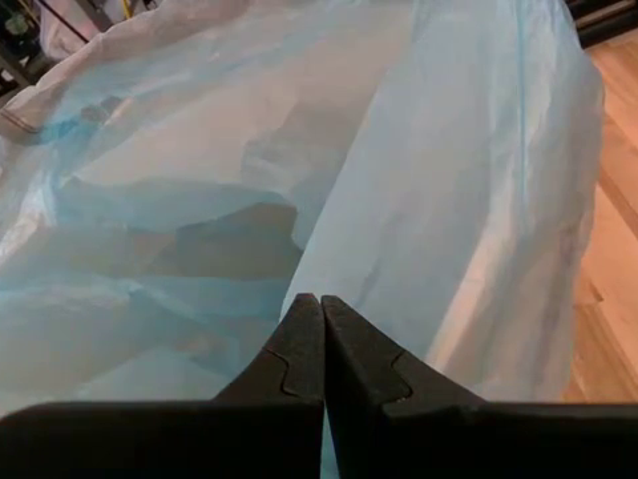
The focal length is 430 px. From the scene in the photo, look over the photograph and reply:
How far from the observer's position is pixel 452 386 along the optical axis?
0.210 feet

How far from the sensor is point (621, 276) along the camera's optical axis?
0.34 m

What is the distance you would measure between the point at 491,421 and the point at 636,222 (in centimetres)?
39.6

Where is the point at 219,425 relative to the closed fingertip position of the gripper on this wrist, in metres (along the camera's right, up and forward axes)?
(-0.010, 0.005, -0.076)

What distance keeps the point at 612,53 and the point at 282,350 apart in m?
0.52

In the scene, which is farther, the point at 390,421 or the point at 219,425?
the point at 390,421

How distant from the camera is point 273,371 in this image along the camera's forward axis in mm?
66

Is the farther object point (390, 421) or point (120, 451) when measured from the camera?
point (390, 421)

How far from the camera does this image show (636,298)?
0.33m

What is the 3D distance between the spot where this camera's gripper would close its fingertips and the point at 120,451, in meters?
0.08

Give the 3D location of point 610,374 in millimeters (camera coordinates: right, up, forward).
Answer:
(200, -93, 308)

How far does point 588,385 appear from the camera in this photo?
1.013 ft

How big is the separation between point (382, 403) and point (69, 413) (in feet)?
0.13

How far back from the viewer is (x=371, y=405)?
6.3 cm

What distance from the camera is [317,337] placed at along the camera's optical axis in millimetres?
80

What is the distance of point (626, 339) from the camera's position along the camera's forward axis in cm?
31.6

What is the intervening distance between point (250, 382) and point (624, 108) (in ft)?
1.55

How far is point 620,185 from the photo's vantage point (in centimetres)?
37.5

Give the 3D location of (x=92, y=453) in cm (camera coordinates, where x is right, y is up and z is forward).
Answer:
(-1.8, -1.7, 3.3)

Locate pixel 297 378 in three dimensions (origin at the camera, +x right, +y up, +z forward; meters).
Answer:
(-0.003, -0.021, 0.064)

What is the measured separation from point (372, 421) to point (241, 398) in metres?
0.02
